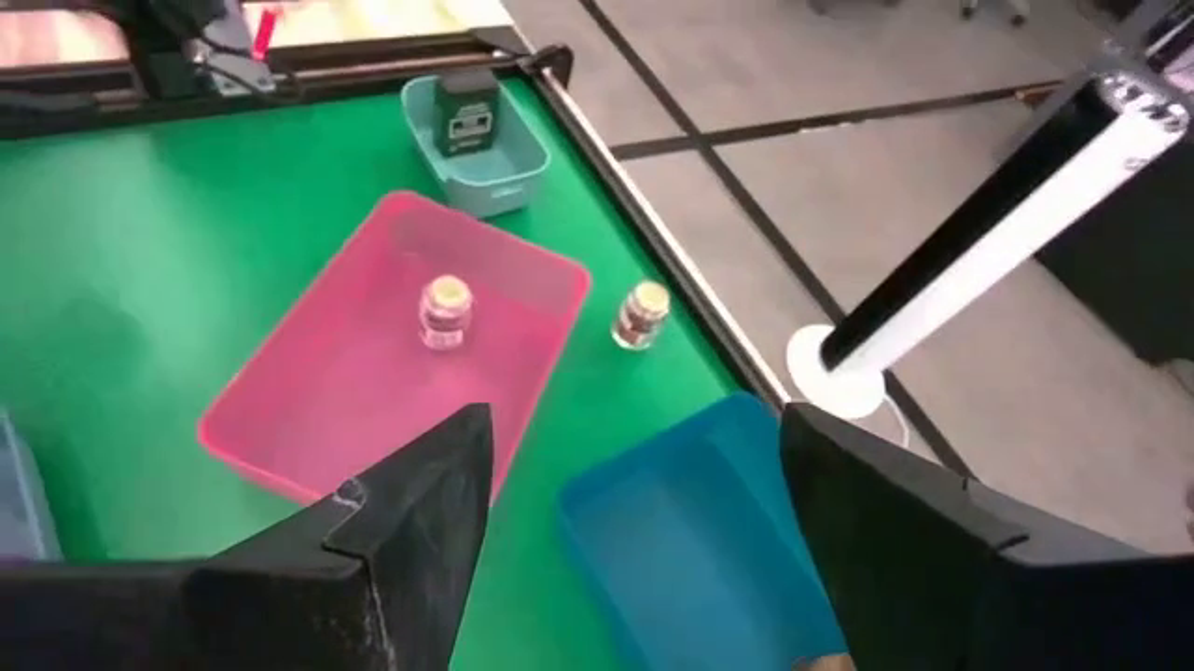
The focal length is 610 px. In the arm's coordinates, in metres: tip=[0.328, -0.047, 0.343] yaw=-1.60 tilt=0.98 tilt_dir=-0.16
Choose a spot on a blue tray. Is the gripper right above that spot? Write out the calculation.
Blue tray: pixel (700, 532)
Where the gripper would land: (497, 665)
Gap right in the image ≈ 0.151 m
Gap up in the image ≈ 0.098 m
Image right, in the arm's axes = (cos(yaw), sin(yaw)) = (cos(-1.60), sin(-1.60)) = (-0.029, -1.000)
Image up, in the arm's axes = (-sin(yaw), cos(yaw)) = (1.000, -0.029)
Move = gap right · image right + gap up · image up = 0.151 · (-0.029, -1.000) + 0.098 · (1.000, -0.029) = (0.094, -0.154) m
New position = tip + move = (0.328, -0.047) + (0.094, -0.154) = (0.422, -0.201) m
Length of the move = √(0.094² + (-0.154)²) = 0.180 m
Lined up (within 0.02 m)? 0.180 ≥ 0.02, so no
